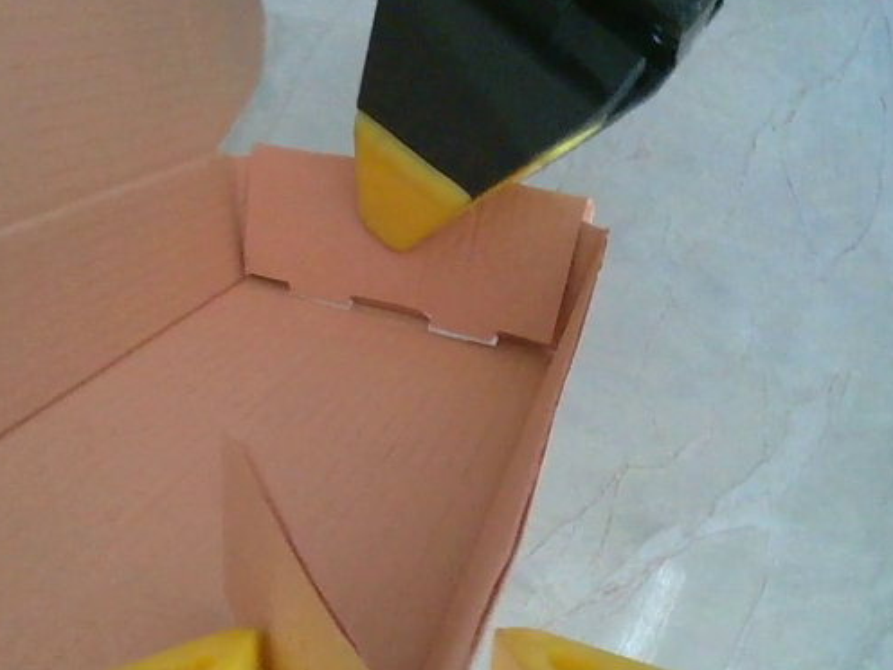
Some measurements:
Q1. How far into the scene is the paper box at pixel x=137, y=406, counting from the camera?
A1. Roughly 16.3 cm

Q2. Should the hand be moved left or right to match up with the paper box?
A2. Left

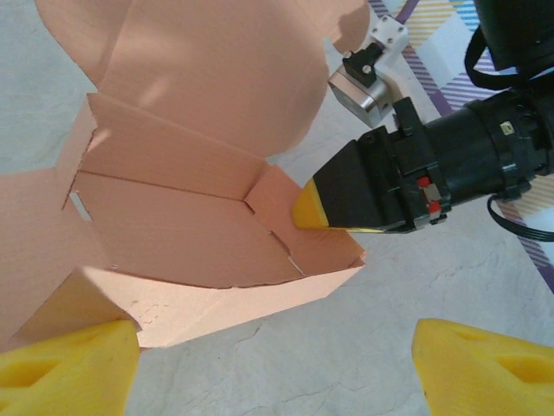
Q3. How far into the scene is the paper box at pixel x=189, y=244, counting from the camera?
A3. Roughly 18.5 cm

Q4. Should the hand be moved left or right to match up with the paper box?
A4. Left

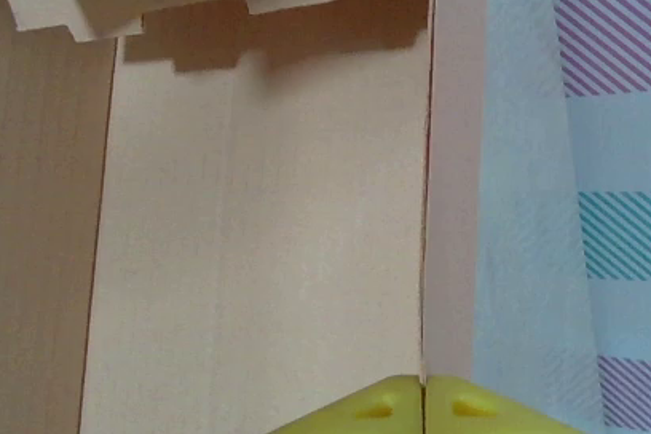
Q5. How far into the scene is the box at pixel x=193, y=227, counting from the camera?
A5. Roughly 15.5 cm

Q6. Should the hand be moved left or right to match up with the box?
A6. Left

